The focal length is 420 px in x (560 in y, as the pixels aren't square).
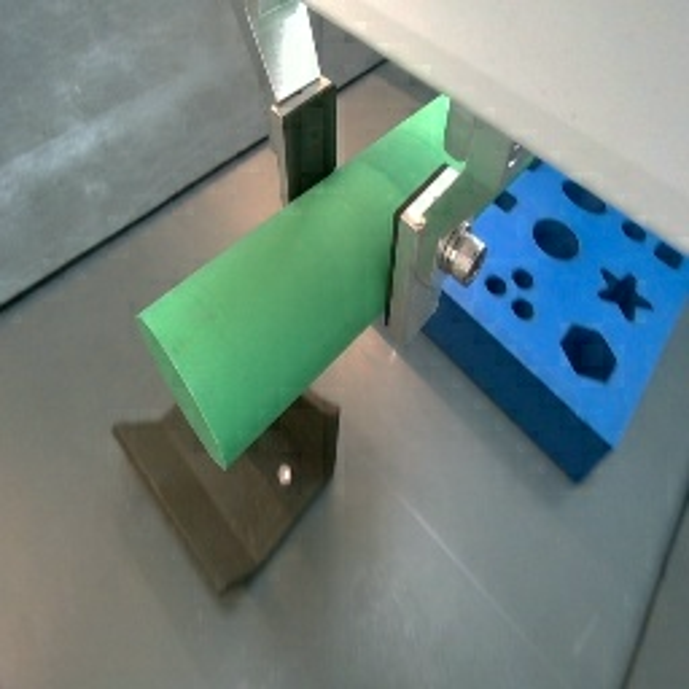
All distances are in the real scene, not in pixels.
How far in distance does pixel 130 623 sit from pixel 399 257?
26.3 centimetres

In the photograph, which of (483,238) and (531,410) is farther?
(483,238)

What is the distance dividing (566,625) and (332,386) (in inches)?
8.41

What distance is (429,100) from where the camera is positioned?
0.572 m

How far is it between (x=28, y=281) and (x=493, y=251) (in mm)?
425

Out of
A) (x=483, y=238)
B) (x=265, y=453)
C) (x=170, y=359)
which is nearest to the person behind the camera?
(x=170, y=359)

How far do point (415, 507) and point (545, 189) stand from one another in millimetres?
276

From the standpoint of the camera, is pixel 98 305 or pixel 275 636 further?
pixel 98 305

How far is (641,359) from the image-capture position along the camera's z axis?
32.7 cm

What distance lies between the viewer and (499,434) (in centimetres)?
34.8

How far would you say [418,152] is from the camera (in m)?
0.148

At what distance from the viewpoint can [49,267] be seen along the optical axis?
39.1 centimetres

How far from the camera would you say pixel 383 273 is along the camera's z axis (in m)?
0.137

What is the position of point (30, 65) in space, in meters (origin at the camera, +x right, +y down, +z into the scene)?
(-0.281, -0.192, 0.383)

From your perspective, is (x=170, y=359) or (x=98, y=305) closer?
(x=170, y=359)

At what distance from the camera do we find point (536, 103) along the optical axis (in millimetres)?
66

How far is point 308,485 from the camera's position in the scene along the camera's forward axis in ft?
1.023

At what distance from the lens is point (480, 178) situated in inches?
4.42

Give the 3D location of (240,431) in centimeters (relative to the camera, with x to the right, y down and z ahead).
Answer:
(-2.6, 1.8, 11.5)

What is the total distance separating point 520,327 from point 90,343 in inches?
14.40

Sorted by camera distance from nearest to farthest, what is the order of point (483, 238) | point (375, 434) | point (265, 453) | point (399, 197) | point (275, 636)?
point (399, 197) → point (275, 636) → point (265, 453) → point (375, 434) → point (483, 238)

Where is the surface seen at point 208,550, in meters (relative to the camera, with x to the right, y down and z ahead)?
(-0.081, 0.098, 0.265)

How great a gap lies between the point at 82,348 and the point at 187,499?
16.2 centimetres
